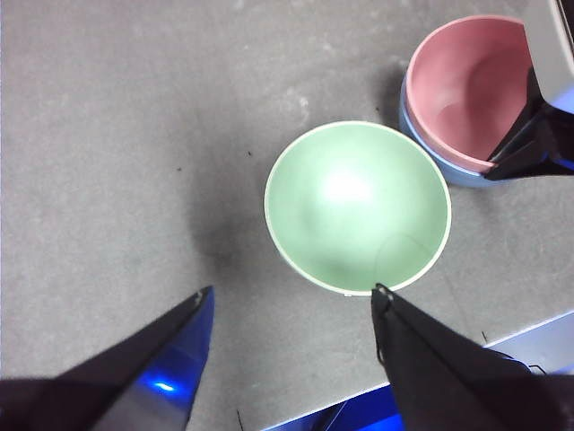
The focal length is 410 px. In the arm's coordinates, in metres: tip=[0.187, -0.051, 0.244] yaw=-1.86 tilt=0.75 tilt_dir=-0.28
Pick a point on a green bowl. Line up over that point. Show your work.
Green bowl: pixel (357, 201)
Where the gripper would land: (297, 352)
Error right in the image: about 0.059 m
Error up in the image: about 0.138 m
Image right, in the arm's axes = (cos(yaw), sin(yaw)) = (cos(-1.86), sin(-1.86)) = (-0.285, -0.958)
Image up, in the arm's axes = (-sin(yaw), cos(yaw)) = (0.958, -0.285)
Move = error right * image right + error up * image up = 0.059 * (-0.285, -0.958) + 0.138 * (0.958, -0.285) = (0.115, -0.096) m
Goal = tip + move = (0.187, -0.051) + (0.115, -0.096) = (0.302, -0.147) m
Length of the move = sqrt(0.115^2 + (-0.096)^2) = 0.150 m
Lined up to begin with (within 0.02 m)? 0.150 >= 0.02, so no
